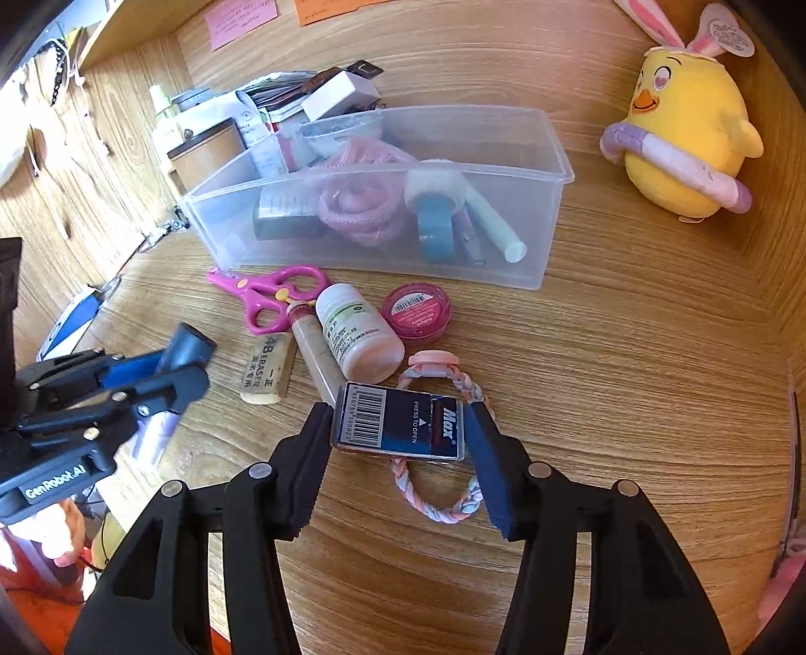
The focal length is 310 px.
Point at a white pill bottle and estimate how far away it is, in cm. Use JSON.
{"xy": [367, 351], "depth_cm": 12.8}
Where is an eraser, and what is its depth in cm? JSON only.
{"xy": [264, 385], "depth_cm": 14.4}
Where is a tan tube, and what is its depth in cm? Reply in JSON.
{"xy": [312, 344], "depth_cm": 15.0}
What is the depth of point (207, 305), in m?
0.217
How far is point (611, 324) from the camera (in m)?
0.143
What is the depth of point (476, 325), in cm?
15.9
